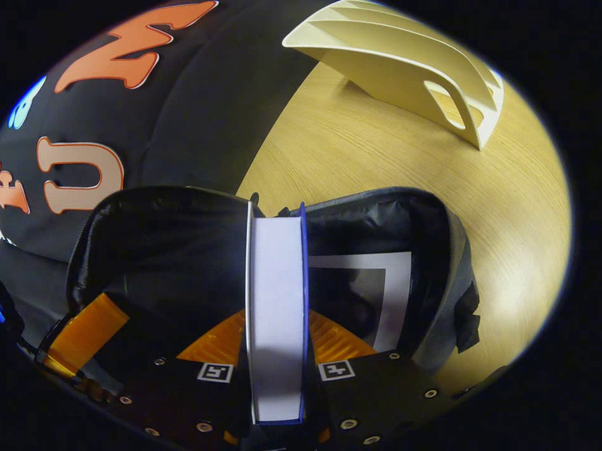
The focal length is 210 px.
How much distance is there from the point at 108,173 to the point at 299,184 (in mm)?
495

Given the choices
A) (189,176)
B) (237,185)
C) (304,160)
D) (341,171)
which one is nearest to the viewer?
(341,171)

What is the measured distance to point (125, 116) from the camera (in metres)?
0.246

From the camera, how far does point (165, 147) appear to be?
0.382 meters

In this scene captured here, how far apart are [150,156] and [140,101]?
0.575 ft

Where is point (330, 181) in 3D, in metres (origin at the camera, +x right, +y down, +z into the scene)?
(0.052, -0.084, 0.334)

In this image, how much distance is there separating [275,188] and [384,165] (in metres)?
0.278

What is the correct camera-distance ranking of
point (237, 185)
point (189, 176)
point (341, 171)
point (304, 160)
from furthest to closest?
point (237, 185) > point (189, 176) > point (304, 160) > point (341, 171)

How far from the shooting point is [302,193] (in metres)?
0.390

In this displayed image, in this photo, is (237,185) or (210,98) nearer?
(210,98)

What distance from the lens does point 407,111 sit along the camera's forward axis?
217 millimetres

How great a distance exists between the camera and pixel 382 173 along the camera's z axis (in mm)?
258

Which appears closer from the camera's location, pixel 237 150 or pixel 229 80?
pixel 229 80

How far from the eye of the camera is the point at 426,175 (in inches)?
8.09

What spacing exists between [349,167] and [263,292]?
267 millimetres

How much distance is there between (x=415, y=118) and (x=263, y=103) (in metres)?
0.396

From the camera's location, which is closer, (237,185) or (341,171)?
(341,171)

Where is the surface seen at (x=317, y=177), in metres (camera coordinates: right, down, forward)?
(0.032, -0.100, 0.360)

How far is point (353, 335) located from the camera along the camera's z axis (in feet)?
0.329

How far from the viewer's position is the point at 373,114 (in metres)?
0.266

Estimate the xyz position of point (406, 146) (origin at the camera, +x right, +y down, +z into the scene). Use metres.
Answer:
(0.148, -0.119, 0.226)

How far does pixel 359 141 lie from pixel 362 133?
19 mm

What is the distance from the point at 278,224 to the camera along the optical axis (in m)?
0.126
